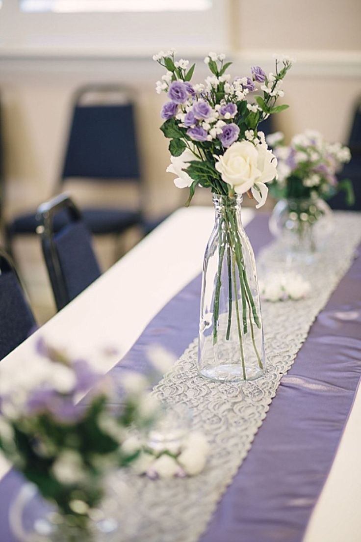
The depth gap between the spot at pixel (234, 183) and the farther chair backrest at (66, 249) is 66 cm.
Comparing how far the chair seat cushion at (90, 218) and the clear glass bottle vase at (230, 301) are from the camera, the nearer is the clear glass bottle vase.
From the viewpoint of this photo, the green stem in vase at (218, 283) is 180 cm away.
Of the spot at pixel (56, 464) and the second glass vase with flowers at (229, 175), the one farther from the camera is the second glass vase with flowers at (229, 175).
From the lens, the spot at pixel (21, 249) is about 398 cm away.
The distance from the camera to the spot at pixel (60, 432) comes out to 138 cm.
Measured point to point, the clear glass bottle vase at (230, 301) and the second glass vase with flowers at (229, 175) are 22 cm apart.
